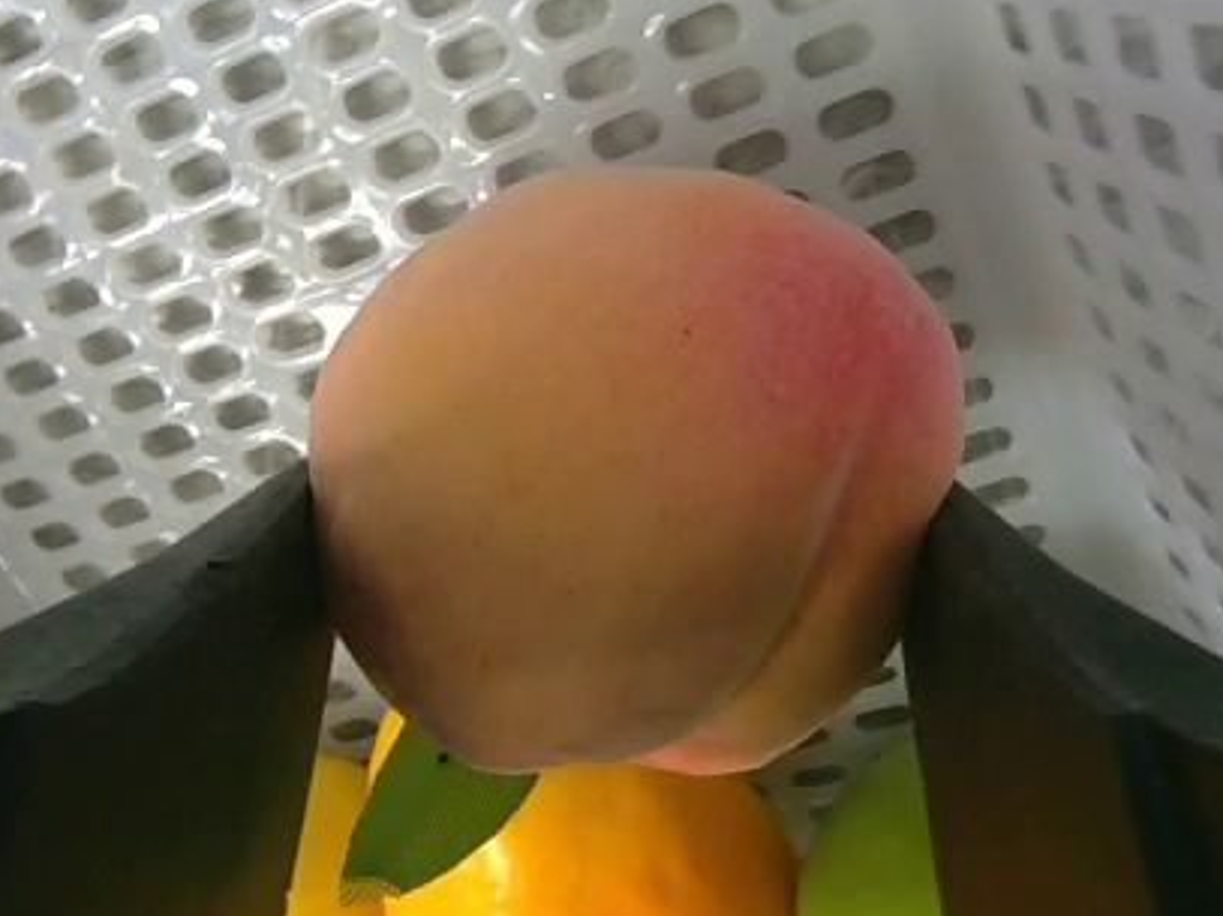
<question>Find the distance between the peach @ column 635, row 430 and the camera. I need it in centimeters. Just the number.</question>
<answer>11.2</answer>
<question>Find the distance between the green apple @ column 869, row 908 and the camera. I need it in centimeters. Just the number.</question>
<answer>16.2</answer>
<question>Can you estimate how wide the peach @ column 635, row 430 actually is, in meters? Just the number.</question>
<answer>0.066</answer>
